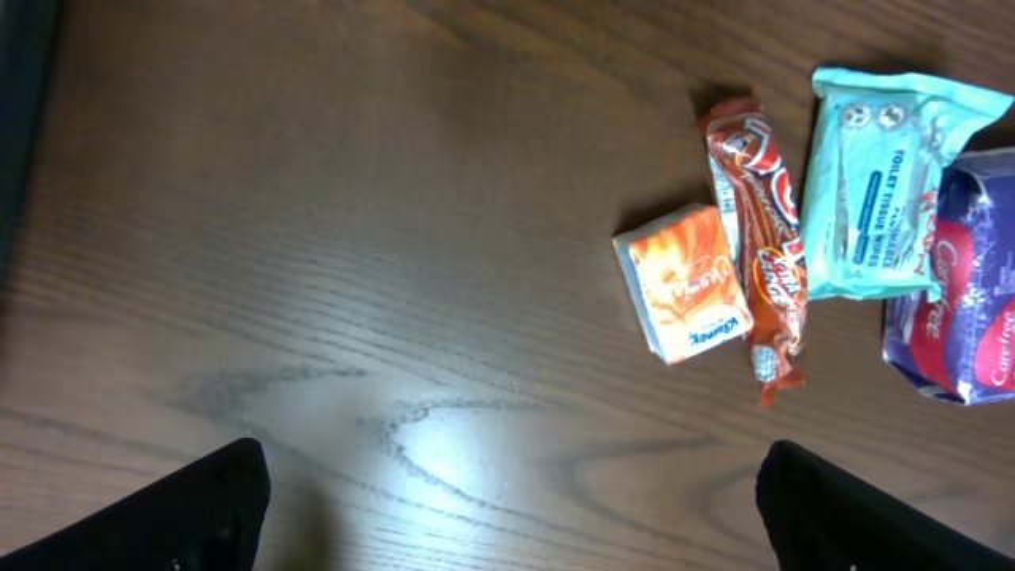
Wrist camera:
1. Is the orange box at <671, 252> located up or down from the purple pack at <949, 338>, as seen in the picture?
up
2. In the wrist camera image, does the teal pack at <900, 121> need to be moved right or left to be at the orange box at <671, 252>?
left
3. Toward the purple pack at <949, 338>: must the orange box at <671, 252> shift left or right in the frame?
right
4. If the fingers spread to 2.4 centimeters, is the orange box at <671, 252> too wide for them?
yes
